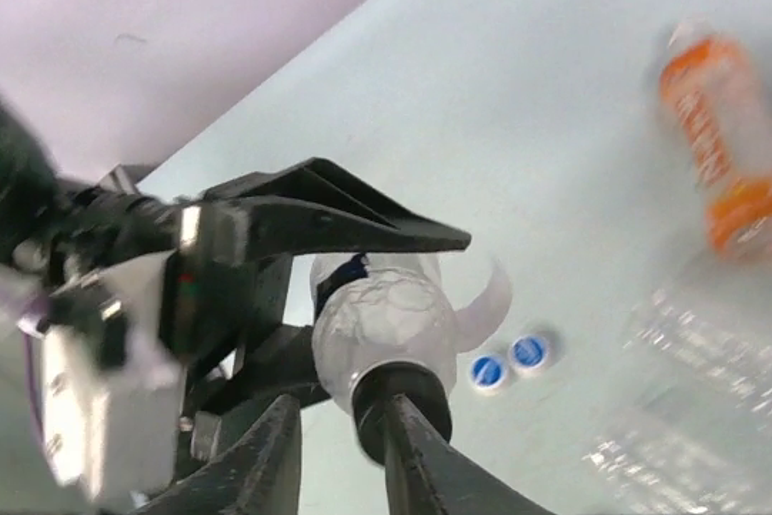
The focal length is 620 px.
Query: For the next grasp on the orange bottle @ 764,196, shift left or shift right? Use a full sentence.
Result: In the photo, the orange bottle @ 764,196 is found to the right of the gripper.
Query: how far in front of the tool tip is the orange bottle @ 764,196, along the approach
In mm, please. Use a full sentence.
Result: The along-axis distance from the fingertips to the orange bottle @ 764,196 works out to 242 mm.
